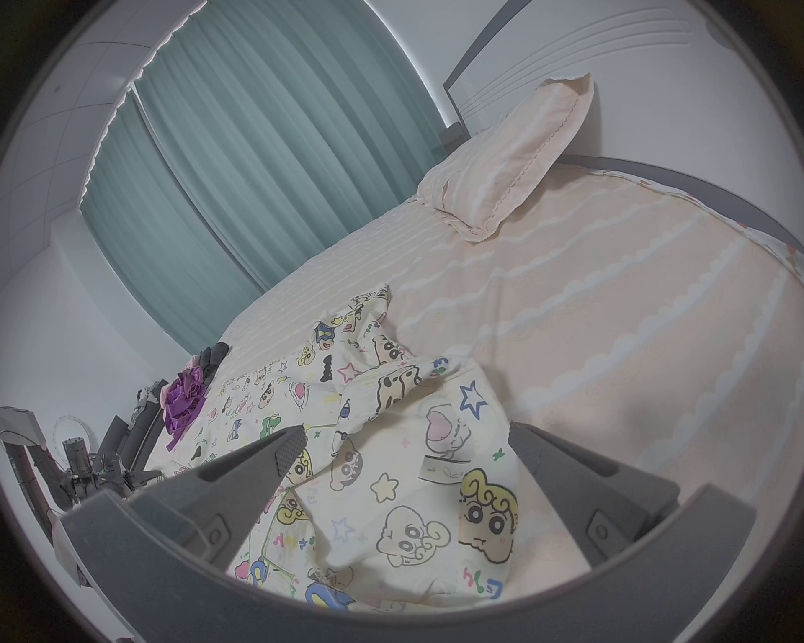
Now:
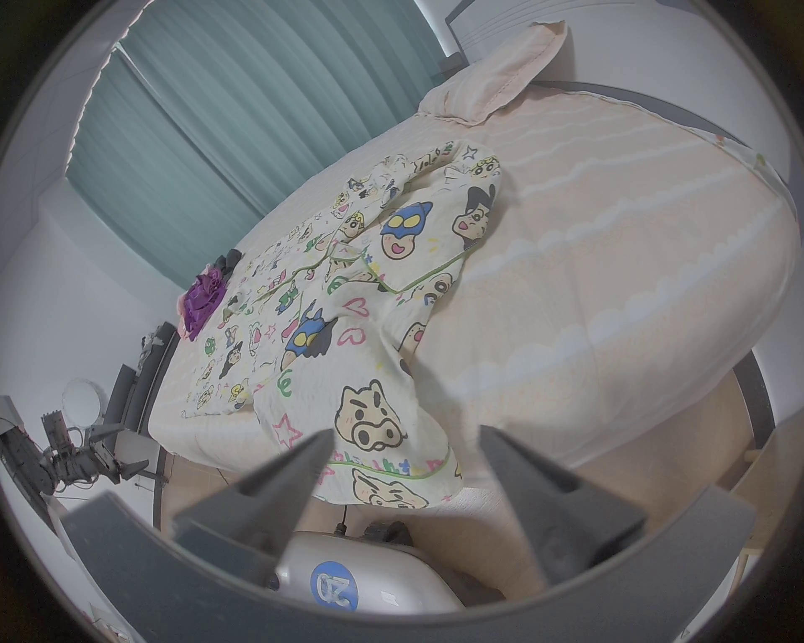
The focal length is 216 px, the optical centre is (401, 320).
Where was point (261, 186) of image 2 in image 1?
[262, 260]
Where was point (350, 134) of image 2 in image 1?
[351, 212]
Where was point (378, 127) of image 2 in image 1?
[378, 206]
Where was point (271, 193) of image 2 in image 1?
[272, 267]
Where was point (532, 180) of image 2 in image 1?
hidden
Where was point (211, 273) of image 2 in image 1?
[194, 372]
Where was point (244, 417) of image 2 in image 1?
out of view
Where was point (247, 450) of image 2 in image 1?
out of view
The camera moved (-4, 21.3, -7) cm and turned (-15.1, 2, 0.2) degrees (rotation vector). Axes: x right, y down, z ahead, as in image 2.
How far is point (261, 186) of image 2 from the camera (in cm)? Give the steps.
Match in image 1: (262, 260)
Lens distortion: too large to triangulate
Estimated depth ≈ 130.4 cm
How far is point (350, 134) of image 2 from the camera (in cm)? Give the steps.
Match in image 1: (351, 212)
Lens distortion: too large to triangulate
Estimated depth ≈ 115.3 cm
